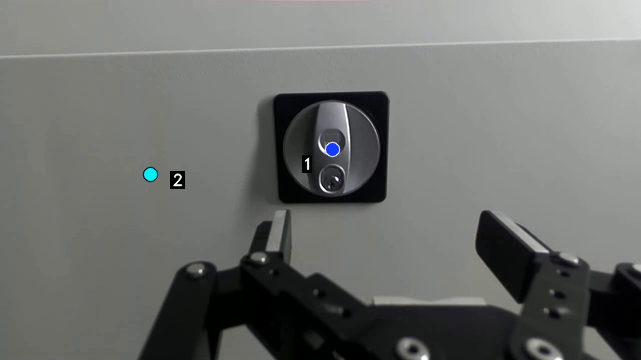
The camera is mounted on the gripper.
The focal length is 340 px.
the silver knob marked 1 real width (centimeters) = 7.8
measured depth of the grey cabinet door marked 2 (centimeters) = 30.0
